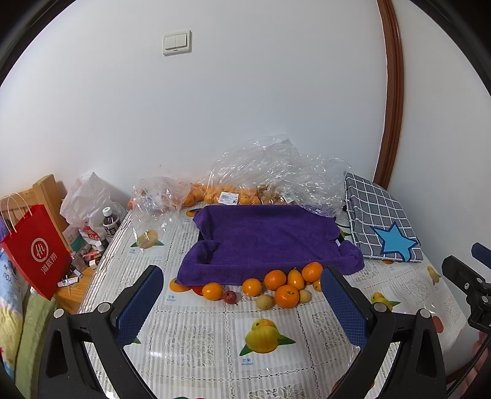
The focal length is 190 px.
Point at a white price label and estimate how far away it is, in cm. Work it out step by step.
Pixel: (227, 198)
Edge pixels: (219, 197), (238, 200)
Size in pixels = √((238 − 219)² + (200 − 197)²) = 19 px
True size ≈ 5.7 cm
Distance from the camera = focal length × true size ÷ size in pixels = 190 × 5.7 ÷ 19 = 57.0 cm
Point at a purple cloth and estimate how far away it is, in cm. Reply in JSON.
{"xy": [246, 241], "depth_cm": 43.3}
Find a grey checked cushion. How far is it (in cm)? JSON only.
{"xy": [370, 207], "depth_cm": 49.2}
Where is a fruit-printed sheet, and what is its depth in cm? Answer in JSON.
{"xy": [193, 338], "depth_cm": 24.0}
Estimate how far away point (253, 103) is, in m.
0.520
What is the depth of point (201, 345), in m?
0.231
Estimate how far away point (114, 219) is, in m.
0.489
